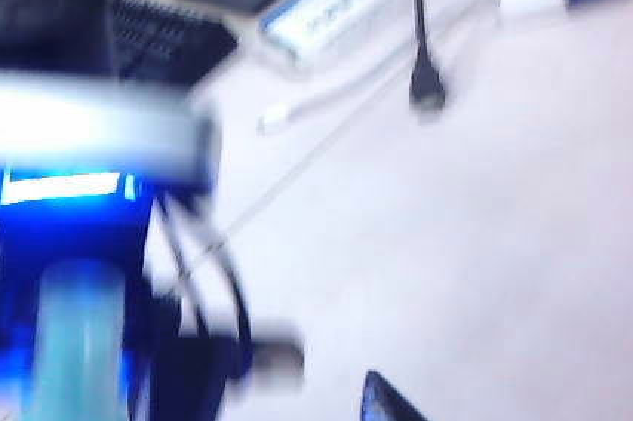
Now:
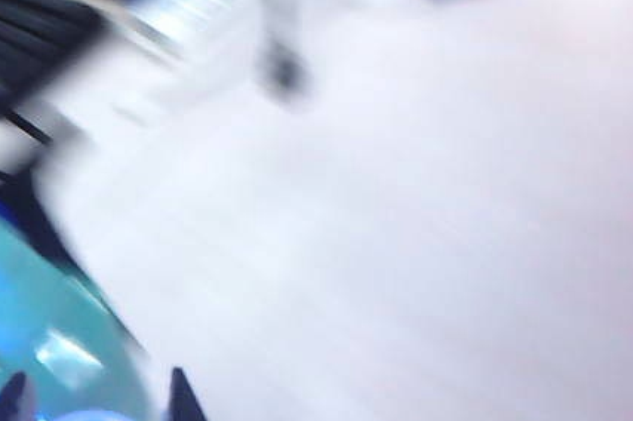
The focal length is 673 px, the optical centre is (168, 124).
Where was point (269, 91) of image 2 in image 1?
[403, 103]
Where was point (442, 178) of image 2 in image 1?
[605, 192]
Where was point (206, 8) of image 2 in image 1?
[340, 24]
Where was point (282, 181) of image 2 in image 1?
[429, 193]
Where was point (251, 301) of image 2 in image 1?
[403, 309]
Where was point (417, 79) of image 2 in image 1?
[572, 92]
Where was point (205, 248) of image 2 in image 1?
[351, 257]
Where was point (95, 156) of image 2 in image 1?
[232, 167]
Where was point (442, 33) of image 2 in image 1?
[597, 46]
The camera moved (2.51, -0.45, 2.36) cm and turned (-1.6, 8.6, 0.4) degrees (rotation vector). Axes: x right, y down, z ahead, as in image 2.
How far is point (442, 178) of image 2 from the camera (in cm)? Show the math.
Match in image 1: (605, 192)
Lens distortion: small
With the camera's turn undone = (605, 192) rotated by (1.6, -8.6, -0.4) degrees = (473, 166)
Disparity in x = 473 − 442 = 31 px
Pixels from centre = 473 − 168 = 305 px
Depth = (focal length × move right − pixels from centre × move ahead) / disparity = (673 × 2.51 − 305 × 2.36) / 31 = (1689.23 − 719.8) / 31 = 969.43 / 31 = 31.3 cm
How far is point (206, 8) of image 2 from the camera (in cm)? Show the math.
Match in image 1: (340, 24)
Lens distortion: small
With the camera's turn undone = (340, 24) rotated by (1.6, -8.6, -0.4) degrees = (235, 7)
Disparity in x = 235 − 206 = 29 px
Pixels from centre = 235 − 168 = 67 px
Depth = (focal length × move right − pixels from centre × move ahead) / disparity = (673 × 2.51 − 67 × 2.36) / 29 = (1689.23 − 158.12) / 29 = 1531.11 / 29 = 52.8 cm
